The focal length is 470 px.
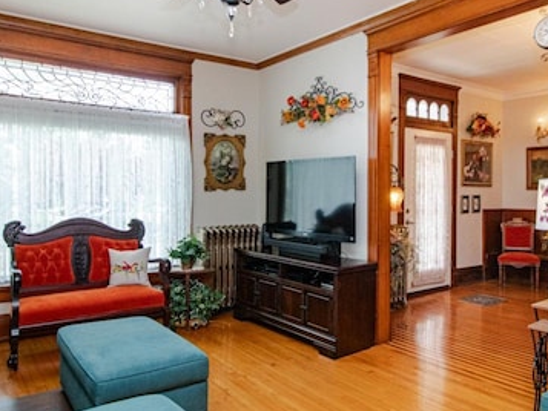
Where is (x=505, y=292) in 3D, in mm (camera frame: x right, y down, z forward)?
(3194, 1204, 6483)

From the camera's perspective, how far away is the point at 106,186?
15.5 ft

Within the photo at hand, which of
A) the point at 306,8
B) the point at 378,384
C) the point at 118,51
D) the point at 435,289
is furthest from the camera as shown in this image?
the point at 435,289

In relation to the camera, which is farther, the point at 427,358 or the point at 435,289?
the point at 435,289

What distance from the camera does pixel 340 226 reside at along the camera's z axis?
4330 mm

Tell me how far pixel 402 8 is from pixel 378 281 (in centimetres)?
235

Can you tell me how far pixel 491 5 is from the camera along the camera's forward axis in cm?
339

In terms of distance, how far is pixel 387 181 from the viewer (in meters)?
4.32

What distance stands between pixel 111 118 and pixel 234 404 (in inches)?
122

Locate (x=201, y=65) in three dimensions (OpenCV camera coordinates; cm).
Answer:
(-83, -160, 541)

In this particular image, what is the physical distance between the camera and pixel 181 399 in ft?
8.43

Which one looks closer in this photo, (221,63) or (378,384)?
(378,384)

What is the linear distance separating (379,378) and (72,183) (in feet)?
10.9

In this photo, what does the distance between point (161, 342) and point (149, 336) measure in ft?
0.47

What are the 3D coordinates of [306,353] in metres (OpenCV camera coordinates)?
(0.28, 1.29, 4.02)

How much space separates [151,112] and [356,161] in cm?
222

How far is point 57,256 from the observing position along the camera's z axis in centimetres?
424

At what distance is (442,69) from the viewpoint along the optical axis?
6.19 meters

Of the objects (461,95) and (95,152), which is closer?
(95,152)

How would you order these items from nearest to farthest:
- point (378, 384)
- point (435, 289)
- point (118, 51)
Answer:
point (378, 384) < point (118, 51) < point (435, 289)

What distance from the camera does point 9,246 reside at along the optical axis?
4.10 meters

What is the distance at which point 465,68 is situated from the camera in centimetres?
612

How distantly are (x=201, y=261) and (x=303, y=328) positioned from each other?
4.68 ft
